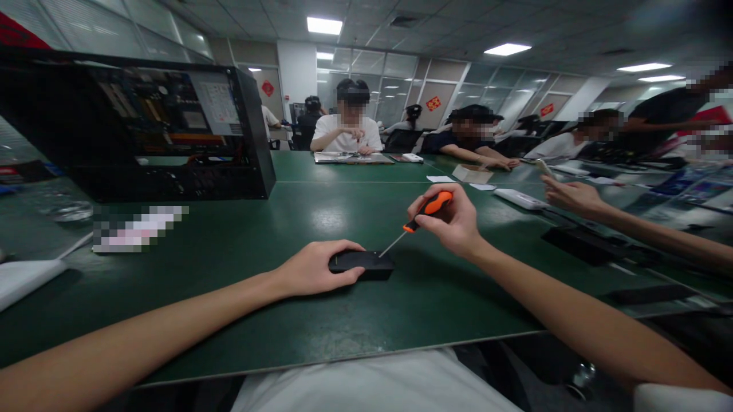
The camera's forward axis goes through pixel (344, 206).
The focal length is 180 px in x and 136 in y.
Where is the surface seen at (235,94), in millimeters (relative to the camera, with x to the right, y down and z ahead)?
(-212, -290, 349)

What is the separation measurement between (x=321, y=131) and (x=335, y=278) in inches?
45.54

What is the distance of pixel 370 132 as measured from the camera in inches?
50.33

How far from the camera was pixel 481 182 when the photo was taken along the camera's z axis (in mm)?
768

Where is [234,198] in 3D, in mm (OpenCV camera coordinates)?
(-316, -30, 517)

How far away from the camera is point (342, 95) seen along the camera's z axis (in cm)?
101.7

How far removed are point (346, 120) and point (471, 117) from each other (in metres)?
0.853

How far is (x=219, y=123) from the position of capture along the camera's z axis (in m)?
0.389

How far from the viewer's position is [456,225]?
21.3 cm

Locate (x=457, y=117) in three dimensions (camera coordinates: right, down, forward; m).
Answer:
(0.783, -0.812, 1.226)

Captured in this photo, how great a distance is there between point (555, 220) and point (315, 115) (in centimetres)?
252.9

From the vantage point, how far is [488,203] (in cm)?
61.3

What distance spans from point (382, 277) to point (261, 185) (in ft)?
1.404

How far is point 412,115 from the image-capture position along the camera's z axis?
2.277 m

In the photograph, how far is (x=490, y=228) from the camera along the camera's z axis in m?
0.487

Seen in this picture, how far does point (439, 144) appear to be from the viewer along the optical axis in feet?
4.459
